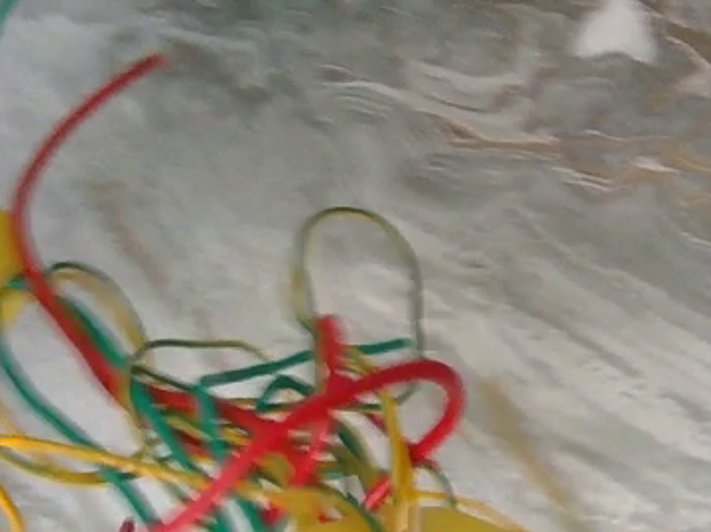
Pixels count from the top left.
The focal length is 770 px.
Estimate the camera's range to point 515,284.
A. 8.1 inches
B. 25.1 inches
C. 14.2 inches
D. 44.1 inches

A

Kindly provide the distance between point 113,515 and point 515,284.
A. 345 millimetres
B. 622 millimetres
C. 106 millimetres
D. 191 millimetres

D

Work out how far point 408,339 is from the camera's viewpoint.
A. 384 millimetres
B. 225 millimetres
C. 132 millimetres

B

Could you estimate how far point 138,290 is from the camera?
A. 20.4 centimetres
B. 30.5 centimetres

B

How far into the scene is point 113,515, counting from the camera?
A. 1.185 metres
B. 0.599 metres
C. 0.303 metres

C

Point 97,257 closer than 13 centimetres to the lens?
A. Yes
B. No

B

